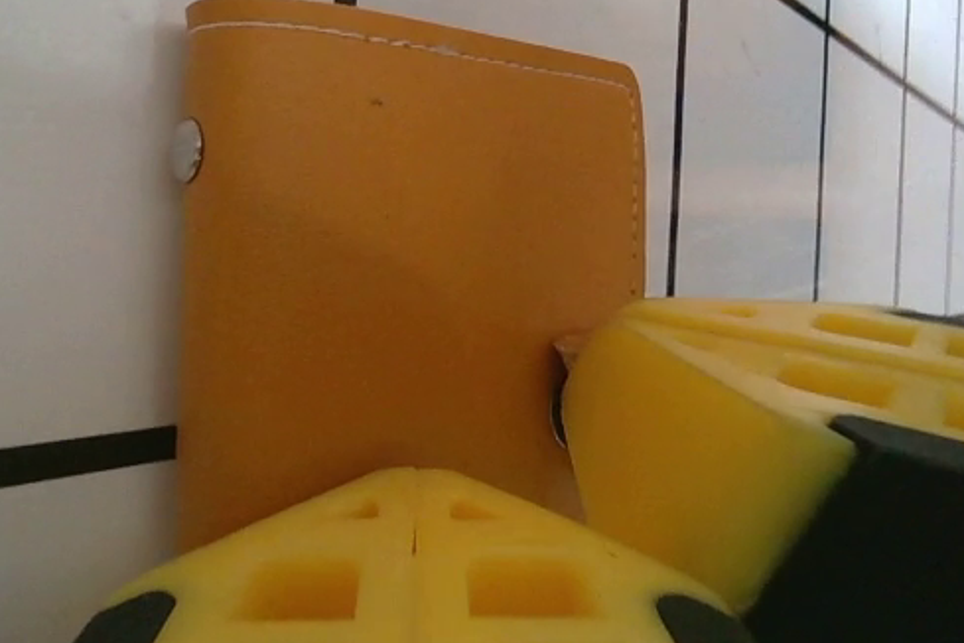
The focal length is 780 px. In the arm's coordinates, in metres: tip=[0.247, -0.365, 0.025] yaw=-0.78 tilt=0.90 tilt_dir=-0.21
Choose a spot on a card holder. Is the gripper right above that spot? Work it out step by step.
Card holder: pixel (387, 259)
Going straight down, the gripper lands at: (414, 507)
Offset right in the image ~ -0.004 m
Offset up in the image ~ 0.030 m
Image right, in the arm's axes = (cos(yaw), sin(yaw)) = (cos(-0.78), sin(-0.78)) = (0.711, -0.703)
Image up, in the arm's axes = (-sin(yaw), cos(yaw)) = (0.703, 0.711)
Move = offset right * image right + offset up * image up = -0.004 * (0.711, -0.703) + 0.030 * (0.703, 0.711) = (0.018, 0.024) m
New position = tip + move = (0.247, -0.365) + (0.018, 0.024) = (0.265, -0.341) m
Length of the move = sqrt(0.018**2 + 0.024**2) = 0.030 m
Lined up (within 0.02 m)? 0.030 >= 0.02, so no
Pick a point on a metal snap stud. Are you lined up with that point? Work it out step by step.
Metal snap stud: pixel (184, 150)
Going straight down, the gripper lands at: (414, 507)
Offset right in the image ~ -0.023 m
Offset up in the image ~ 0.042 m
Image right, in the arm's axes = (cos(yaw), sin(yaw)) = (cos(-0.78), sin(-0.78)) = (0.711, -0.703)
Image up, in the arm's axes = (-sin(yaw), cos(yaw)) = (0.703, 0.711)
Move = offset right * image right + offset up * image up = -0.023 * (0.711, -0.703) + 0.042 * (0.703, 0.711) = (0.013, 0.046) m
New position = tip + move = (0.247, -0.365) + (0.013, 0.046) = (0.260, -0.319) m
Length of the move = sqrt(0.013**2 + 0.046**2) = 0.048 m
Lined up (within 0.02 m)? 0.048 >= 0.02, so no
